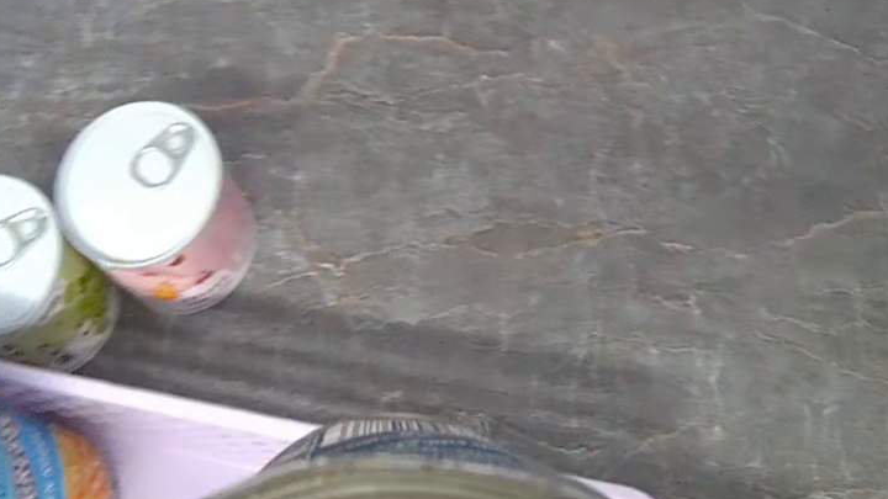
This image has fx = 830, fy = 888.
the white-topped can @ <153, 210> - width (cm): 7
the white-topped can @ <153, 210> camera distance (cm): 36
